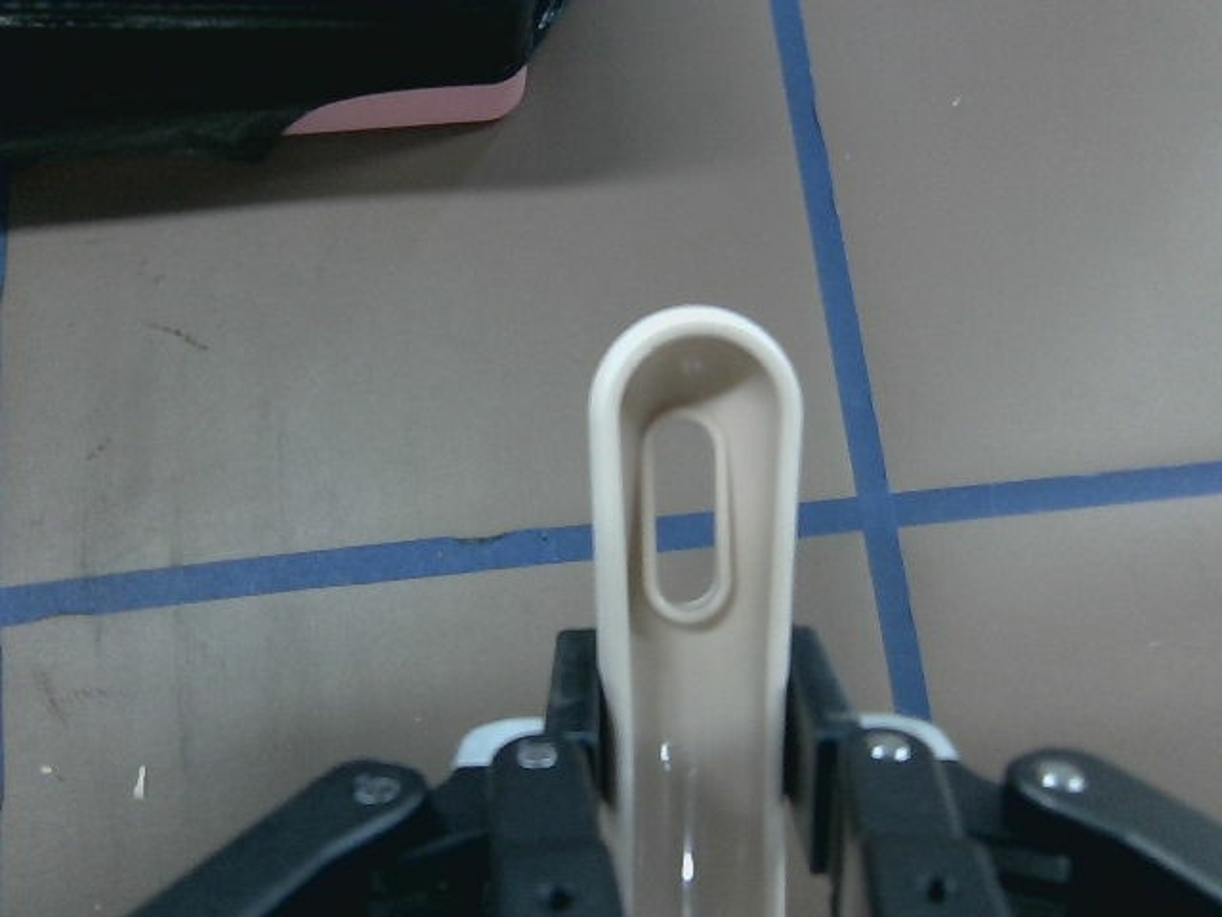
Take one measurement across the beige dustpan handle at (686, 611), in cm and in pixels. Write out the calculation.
Actual size: about 3.1 cm
Edges: (598, 611), (789, 611)
Apparent size = 789 - 598 = 191 px
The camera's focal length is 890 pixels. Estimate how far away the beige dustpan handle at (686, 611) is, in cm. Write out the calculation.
Distance from the camera = focal length * actual size / apparent size = 890 * 3.1 / 191 = 14.4 cm
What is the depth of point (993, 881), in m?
0.079
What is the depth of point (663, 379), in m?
0.140
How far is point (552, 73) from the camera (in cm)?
27.4
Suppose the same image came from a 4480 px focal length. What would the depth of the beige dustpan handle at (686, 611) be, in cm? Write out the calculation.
Distance from the camera = focal length * actual size / apparent size = 4480 * 3.1 / 191 = 72.7 cm
